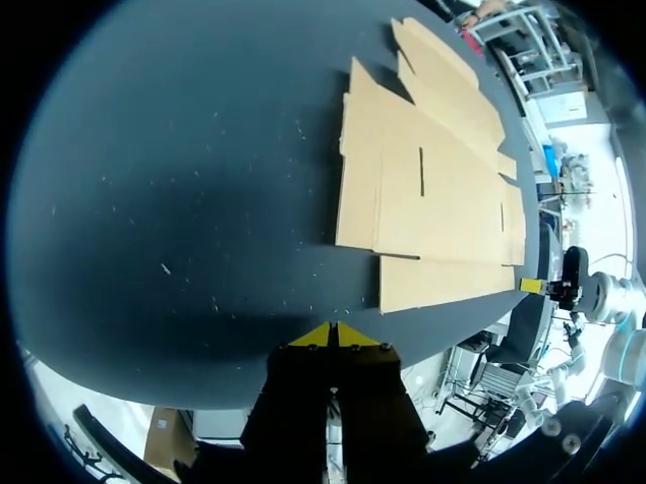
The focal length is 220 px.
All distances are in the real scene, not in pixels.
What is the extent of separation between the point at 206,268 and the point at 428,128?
20.6 cm

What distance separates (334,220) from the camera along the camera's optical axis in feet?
0.401

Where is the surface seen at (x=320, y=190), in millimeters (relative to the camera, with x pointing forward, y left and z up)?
(119, 1, 29)

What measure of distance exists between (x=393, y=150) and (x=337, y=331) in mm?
127

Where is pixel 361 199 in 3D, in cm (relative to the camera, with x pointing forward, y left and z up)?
(12.4, -2.3, 2.5)

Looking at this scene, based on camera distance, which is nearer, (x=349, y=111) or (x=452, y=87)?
(x=349, y=111)

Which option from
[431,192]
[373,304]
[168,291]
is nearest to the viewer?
[168,291]

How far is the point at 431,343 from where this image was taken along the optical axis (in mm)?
162

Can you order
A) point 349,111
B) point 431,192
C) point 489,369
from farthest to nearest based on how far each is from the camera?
point 489,369
point 431,192
point 349,111

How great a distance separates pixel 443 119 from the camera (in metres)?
0.172

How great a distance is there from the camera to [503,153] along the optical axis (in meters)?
0.253

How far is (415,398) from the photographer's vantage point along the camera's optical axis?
1.244 m

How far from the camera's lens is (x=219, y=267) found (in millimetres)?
97

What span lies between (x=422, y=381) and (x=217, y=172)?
179.7 cm

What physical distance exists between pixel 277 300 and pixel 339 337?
0.128ft

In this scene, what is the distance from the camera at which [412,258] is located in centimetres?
15.0

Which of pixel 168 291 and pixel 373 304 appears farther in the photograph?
pixel 373 304

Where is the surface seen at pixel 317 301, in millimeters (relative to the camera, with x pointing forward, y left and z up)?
(118, 3, -34)

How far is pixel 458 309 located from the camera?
178 mm

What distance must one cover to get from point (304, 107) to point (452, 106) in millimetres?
195

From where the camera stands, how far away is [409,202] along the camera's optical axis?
147mm

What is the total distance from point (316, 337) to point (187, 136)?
0.122 m

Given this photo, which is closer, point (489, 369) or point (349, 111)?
point (349, 111)
